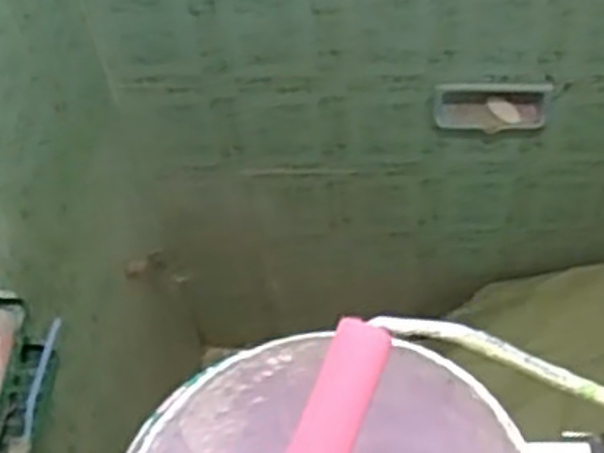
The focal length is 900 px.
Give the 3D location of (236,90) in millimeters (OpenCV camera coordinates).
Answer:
(-120, -264, 1823)

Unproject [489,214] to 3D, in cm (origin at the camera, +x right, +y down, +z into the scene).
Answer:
(46.2, -2.9, 217.8)

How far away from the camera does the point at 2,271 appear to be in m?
1.330

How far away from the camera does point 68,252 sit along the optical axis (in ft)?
5.244

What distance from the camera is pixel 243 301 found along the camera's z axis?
89.61 inches

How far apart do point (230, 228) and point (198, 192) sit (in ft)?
0.404

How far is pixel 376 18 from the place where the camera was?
5.393ft

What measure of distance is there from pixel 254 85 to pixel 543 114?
0.587m

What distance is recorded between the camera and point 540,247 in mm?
2284

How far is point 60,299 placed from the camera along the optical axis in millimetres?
1565

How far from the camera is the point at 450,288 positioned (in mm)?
2572

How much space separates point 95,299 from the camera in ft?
5.604

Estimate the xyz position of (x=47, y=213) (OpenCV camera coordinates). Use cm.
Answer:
(-38.8, -1.8, 149.8)

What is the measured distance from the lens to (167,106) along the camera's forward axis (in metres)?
1.881
